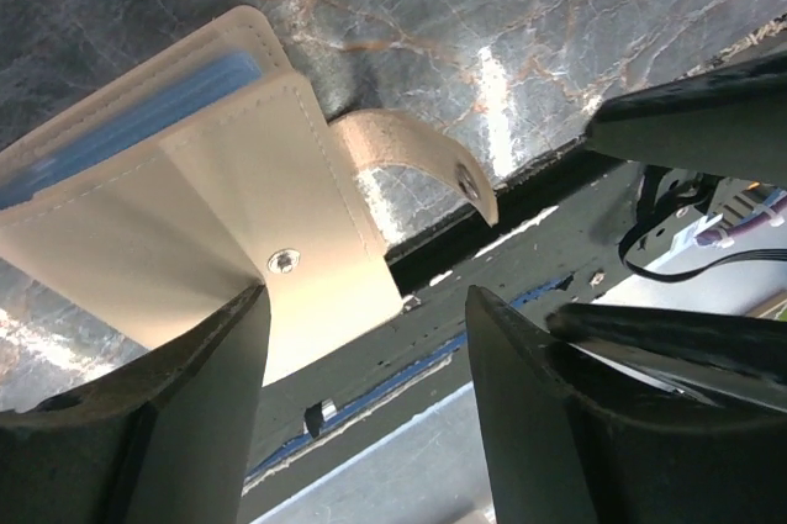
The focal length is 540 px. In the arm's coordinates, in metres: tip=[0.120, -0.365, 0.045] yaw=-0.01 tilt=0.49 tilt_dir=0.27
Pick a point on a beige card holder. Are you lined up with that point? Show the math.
Beige card holder: at (211, 222)
Spot straight below the gripper: (351, 273)
Gap right in the picture ≈ -0.034 m
Gap up in the picture ≈ 0.034 m
Picture right, in the arm's axes = (cos(yaw), sin(yaw)) = (cos(-0.01), sin(-0.01)) = (1.000, -0.010)
Picture up, in the arm's axes = (-sin(yaw), cos(yaw)) = (0.010, 1.000)
Move = gap right × picture right + gap up × picture up = -0.034 × (1.000, -0.010) + 0.034 × (0.010, 1.000) = (-0.034, 0.034) m
New position = tip + move = (0.120, -0.365) + (-0.034, 0.034) = (0.086, -0.331) m
Length of the move = √((-0.034)² + 0.034²) = 0.048 m
Lined up (within 0.02 m)? 0.048 ≥ 0.02, so no
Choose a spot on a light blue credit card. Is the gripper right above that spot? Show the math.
Light blue credit card: at (120, 117)
Spot straight below the gripper: (351, 273)
Gap right in the picture ≈ -0.045 m
Gap up in the picture ≈ 0.057 m
Picture right, in the arm's axes = (cos(yaw), sin(yaw)) = (cos(-0.01), sin(-0.01)) = (1.000, -0.010)
Picture up, in the arm's axes = (-sin(yaw), cos(yaw)) = (0.010, 1.000)
Move = gap right × picture right + gap up × picture up = -0.045 × (1.000, -0.010) + 0.057 × (0.010, 1.000) = (-0.044, 0.057) m
New position = tip + move = (0.120, -0.365) + (-0.044, 0.057) = (0.076, -0.308) m
Length of the move = √((-0.044)² + 0.057²) = 0.072 m
Lined up (within 0.02 m)? 0.072 ≥ 0.02, so no
